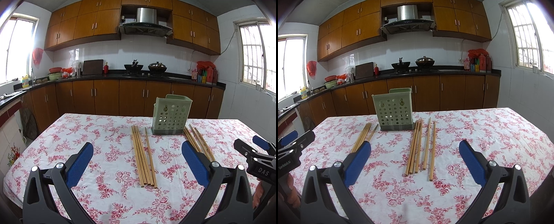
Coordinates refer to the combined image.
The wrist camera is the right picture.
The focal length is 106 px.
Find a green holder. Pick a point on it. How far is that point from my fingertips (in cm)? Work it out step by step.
Where the fingertips would meet: pixel (416, 141), depth: about 12.9 cm
Green holder: pixel (394, 112), depth: about 36.1 cm
Forward = object depth - fingertip depth = 36.1 - 12.9 = 23.2 cm
Right of the fingertips: about -7.4 cm
Down from the fingertips: about -3.7 cm
Distance = sqrt(forward^2 + right^2 + down^2) = sqrt(23.2^2 + (-7.4)^2 + (-3.7)^2) = 24.6 cm
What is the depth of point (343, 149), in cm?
28.3
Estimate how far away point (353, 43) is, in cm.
132.6
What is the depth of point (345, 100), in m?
1.537
